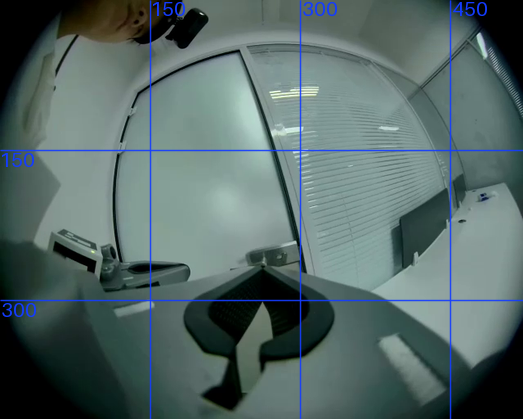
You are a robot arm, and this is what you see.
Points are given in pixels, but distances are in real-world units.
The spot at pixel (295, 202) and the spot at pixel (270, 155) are 19 centimetres apart.
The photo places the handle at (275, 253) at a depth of 37 centimetres.
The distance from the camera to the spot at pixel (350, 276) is 36 centimetres.
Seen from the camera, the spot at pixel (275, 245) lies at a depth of 38 centimetres.
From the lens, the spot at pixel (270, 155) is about 42 centimetres away.
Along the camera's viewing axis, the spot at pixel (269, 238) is 39 centimetres out.
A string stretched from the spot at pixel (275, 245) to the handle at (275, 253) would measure 3 centimetres.
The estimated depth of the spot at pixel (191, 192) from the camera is 41 centimetres.
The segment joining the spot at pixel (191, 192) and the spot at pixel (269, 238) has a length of 33 centimetres.
